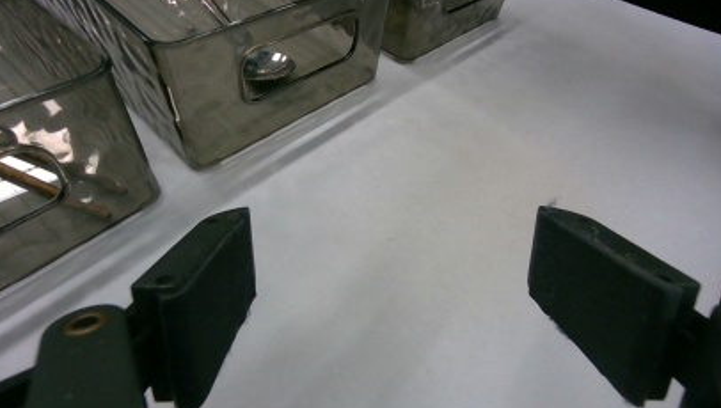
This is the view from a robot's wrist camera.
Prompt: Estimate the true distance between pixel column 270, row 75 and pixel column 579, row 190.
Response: 0.209 m

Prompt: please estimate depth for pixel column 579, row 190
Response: 0.238 m

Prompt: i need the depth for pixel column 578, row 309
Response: 0.081 m

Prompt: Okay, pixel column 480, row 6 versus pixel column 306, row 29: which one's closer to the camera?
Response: Pixel column 306, row 29

